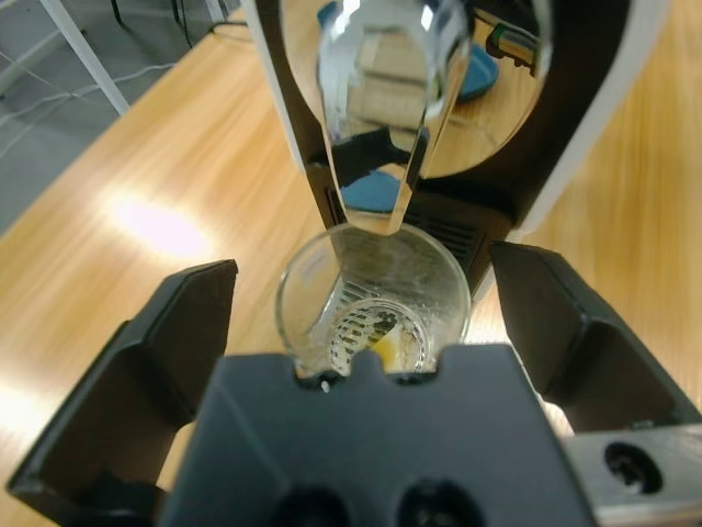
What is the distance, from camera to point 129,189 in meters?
0.305

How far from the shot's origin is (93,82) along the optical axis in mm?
1737

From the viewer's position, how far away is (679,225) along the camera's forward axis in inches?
9.59

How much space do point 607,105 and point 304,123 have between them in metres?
0.090

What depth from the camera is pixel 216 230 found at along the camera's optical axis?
276 millimetres

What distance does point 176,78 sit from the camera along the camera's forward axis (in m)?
0.382

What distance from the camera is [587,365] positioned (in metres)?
0.077

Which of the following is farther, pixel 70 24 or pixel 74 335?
pixel 70 24

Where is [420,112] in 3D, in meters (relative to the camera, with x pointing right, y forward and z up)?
(0.013, 0.070, 0.037)

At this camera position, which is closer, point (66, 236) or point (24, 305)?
point (24, 305)

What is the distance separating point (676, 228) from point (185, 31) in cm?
241.0

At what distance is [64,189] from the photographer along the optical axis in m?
0.312

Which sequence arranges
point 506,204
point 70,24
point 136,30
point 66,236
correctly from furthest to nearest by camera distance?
point 136,30 > point 70,24 > point 66,236 > point 506,204

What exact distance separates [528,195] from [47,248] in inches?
14.60

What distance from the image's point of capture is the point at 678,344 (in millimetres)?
205

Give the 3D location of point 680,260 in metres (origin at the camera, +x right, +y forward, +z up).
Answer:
(0.233, 0.231, 0.017)

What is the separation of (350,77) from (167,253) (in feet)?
0.832

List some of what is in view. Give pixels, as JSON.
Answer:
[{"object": "clear glass tumbler", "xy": [373, 302]}, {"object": "coffee", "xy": [387, 349]}]
